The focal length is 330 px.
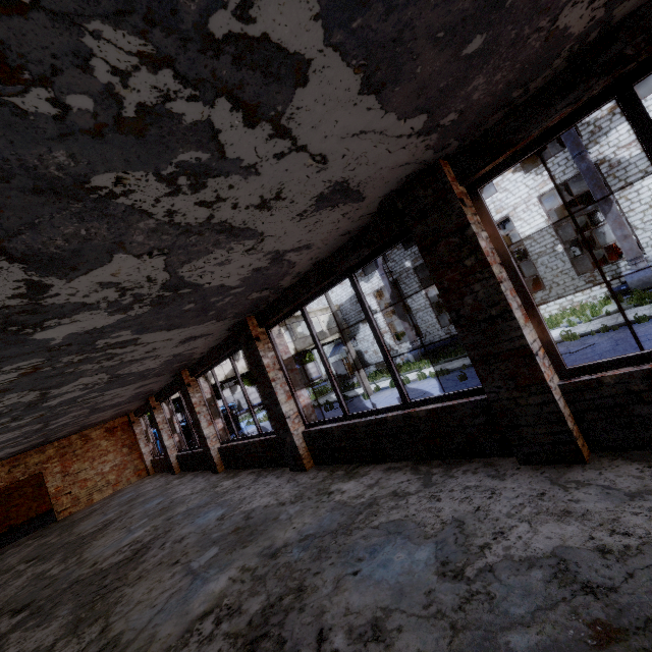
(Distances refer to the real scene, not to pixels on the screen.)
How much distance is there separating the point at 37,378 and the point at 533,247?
23.0 m

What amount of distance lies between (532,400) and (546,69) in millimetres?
2819

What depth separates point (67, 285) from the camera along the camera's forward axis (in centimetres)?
273

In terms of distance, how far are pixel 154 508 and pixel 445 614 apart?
8735 mm

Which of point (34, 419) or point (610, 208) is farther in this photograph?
point (610, 208)

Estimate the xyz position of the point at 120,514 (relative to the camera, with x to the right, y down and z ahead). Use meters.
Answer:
(-5.98, 5.51, 9.50)

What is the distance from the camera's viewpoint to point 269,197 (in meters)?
2.69

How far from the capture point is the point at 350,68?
1793 mm

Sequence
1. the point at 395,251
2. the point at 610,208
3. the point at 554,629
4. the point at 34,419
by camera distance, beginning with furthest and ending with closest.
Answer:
the point at 395,251, the point at 610,208, the point at 34,419, the point at 554,629

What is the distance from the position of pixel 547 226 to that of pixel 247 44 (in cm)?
2231

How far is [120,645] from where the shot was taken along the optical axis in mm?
3223

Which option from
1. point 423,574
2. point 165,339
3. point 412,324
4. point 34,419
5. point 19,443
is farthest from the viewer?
point 412,324

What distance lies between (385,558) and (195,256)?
10.7ft

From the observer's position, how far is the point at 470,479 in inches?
139

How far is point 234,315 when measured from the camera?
5992mm

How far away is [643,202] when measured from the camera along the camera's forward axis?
16000 millimetres

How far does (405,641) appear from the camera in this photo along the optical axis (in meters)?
2.02

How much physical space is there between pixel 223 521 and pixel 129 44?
20.0 ft

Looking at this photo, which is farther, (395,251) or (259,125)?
(395,251)

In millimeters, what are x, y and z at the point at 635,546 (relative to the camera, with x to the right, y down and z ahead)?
(1901, 1356, 2004)

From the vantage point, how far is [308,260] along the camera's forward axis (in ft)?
15.3

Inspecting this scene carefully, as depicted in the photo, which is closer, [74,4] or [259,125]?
[74,4]

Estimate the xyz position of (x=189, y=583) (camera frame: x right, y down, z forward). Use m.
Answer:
(-1.61, 3.05, 3.86)
